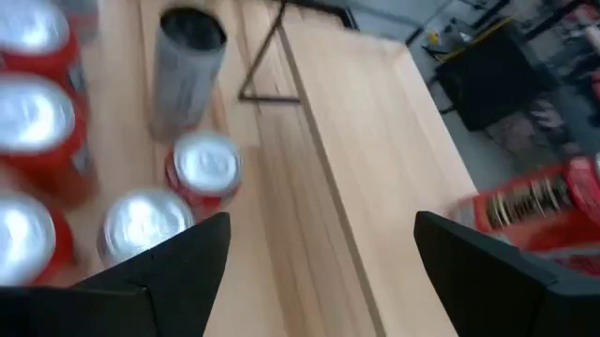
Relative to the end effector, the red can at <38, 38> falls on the left.
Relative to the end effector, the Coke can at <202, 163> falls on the left.
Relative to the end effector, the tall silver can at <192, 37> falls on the left.
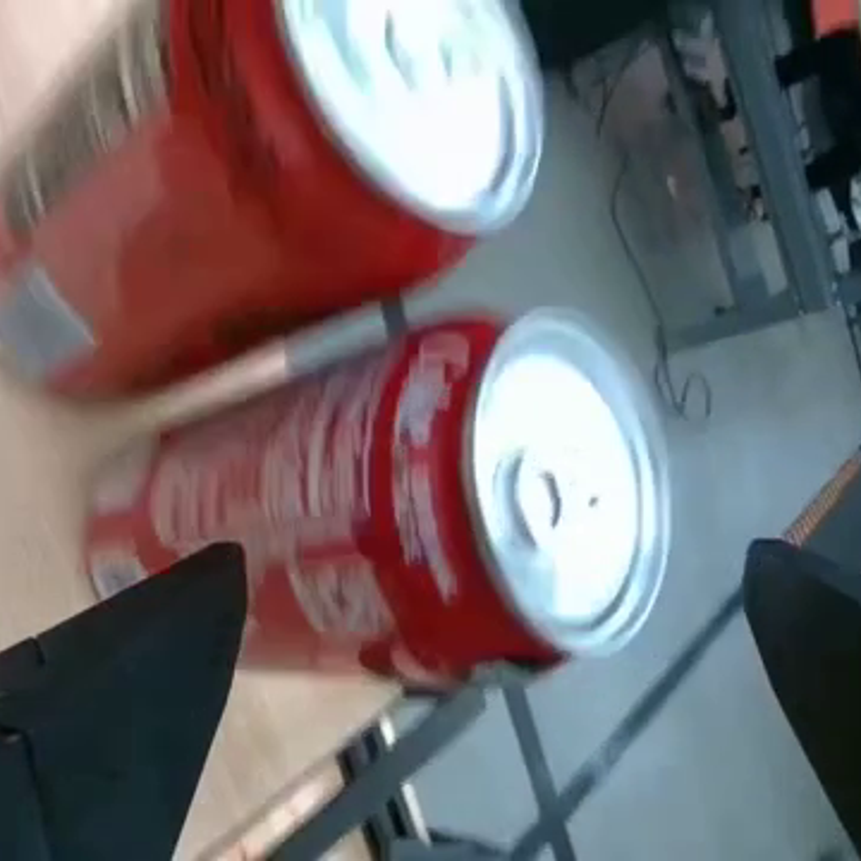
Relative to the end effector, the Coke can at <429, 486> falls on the left.
